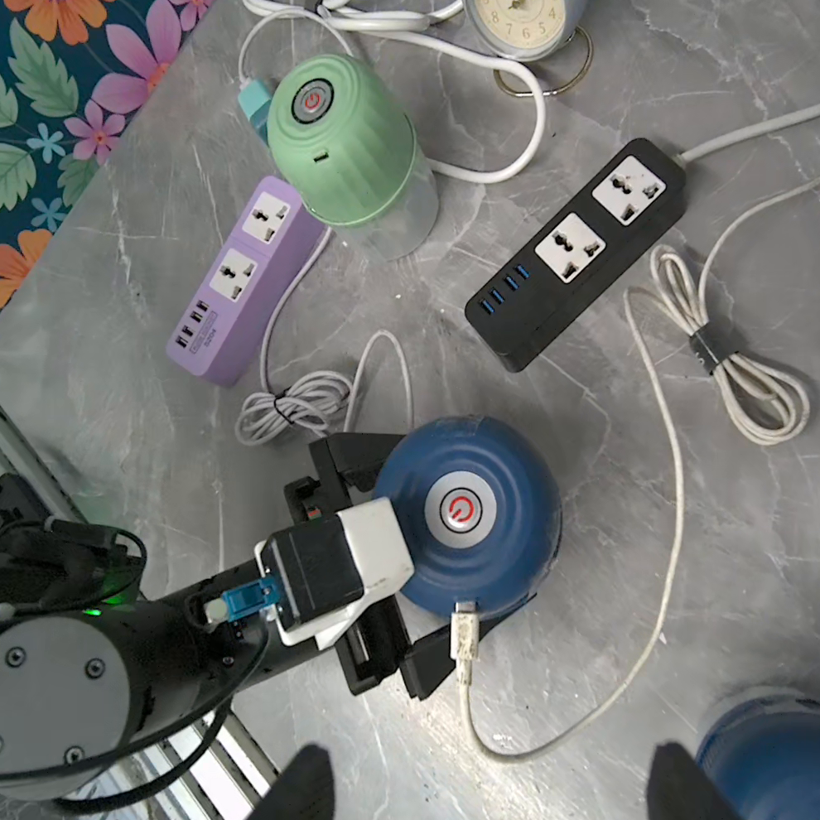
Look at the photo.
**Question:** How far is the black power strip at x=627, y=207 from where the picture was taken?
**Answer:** around 0.35 metres

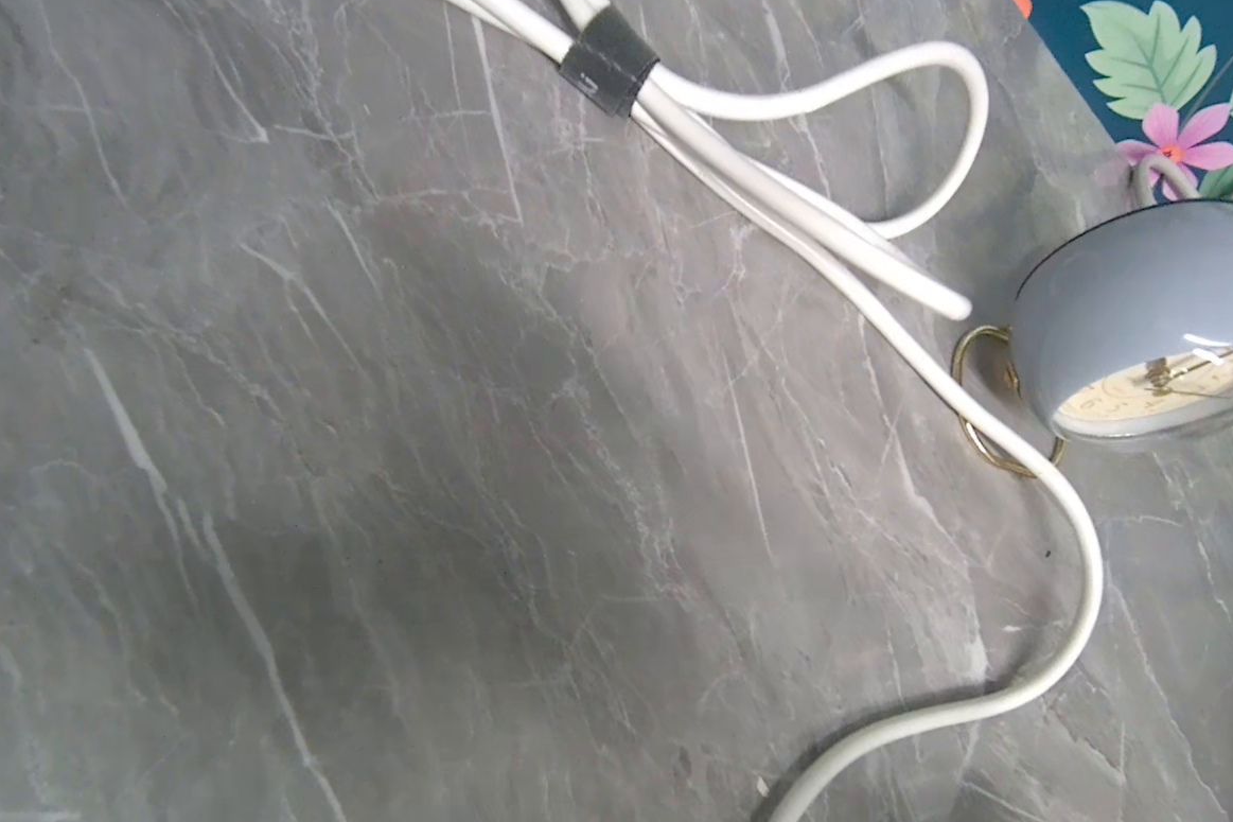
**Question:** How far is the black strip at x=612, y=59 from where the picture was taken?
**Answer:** around 0.22 metres

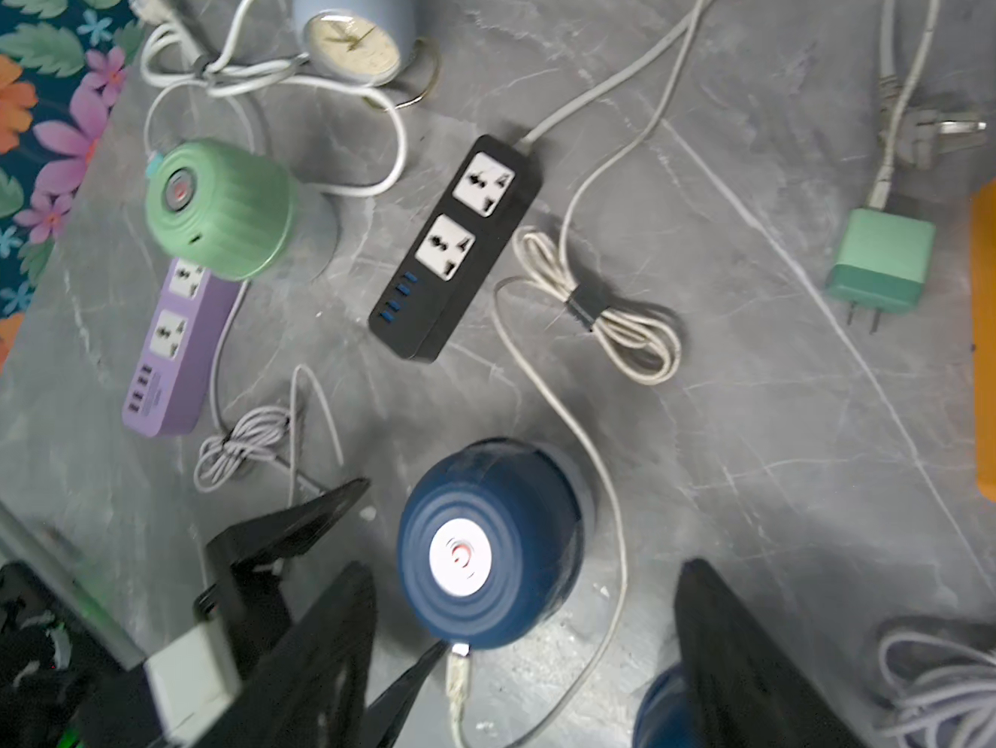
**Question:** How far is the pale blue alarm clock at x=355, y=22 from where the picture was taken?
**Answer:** around 0.36 metres

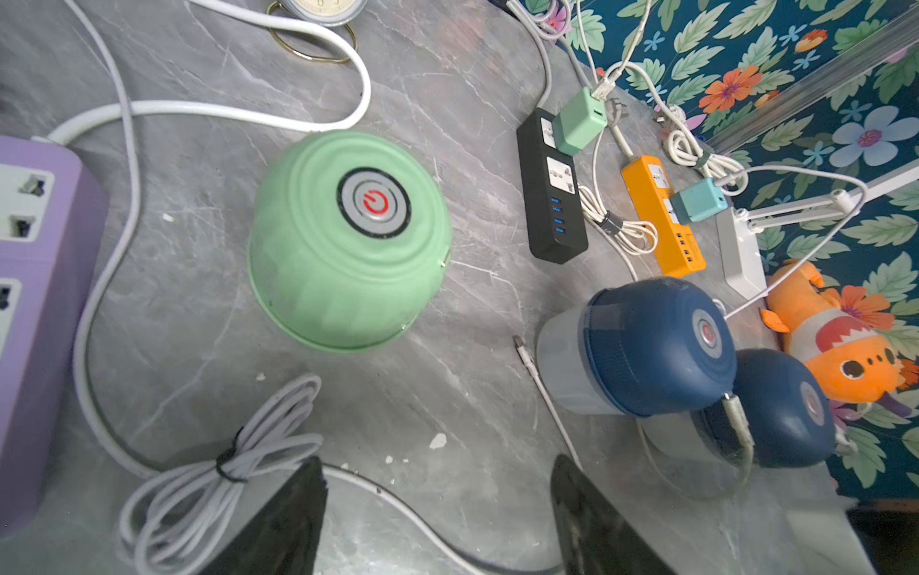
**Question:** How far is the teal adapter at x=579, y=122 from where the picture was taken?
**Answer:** around 0.32 metres

